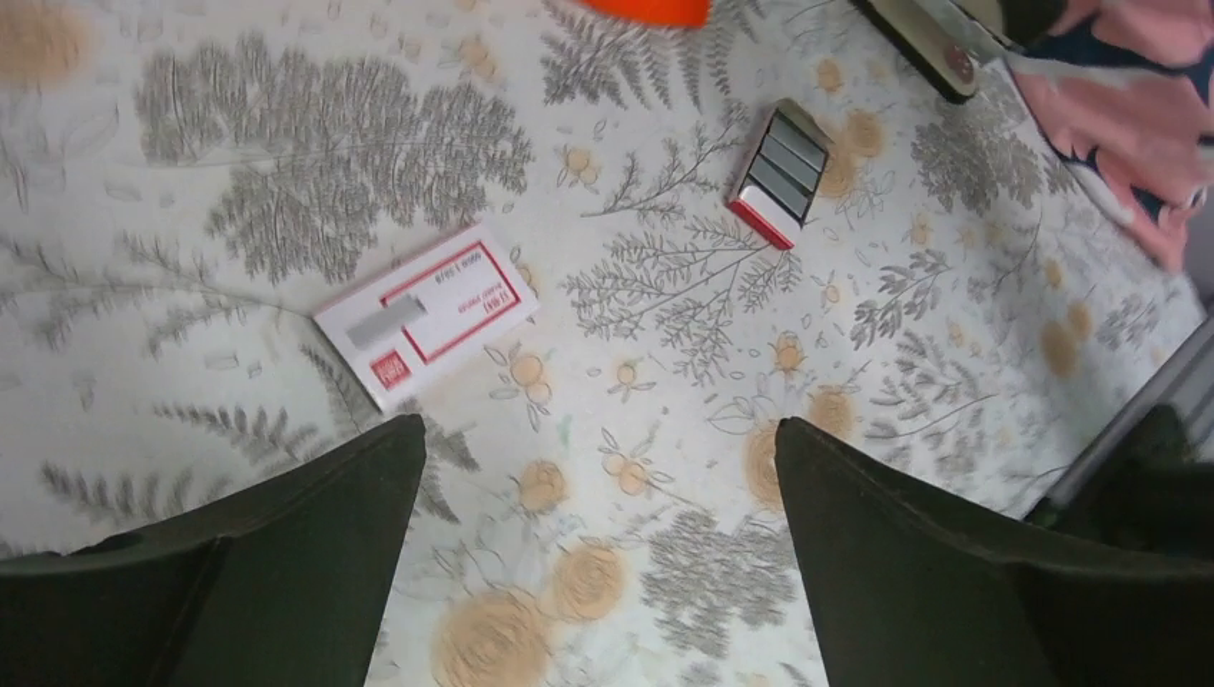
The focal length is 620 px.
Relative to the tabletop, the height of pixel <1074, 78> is 3.2 centimeters.
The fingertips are 8.5 centimeters off the tabletop.
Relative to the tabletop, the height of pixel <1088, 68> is 4.1 centimeters.
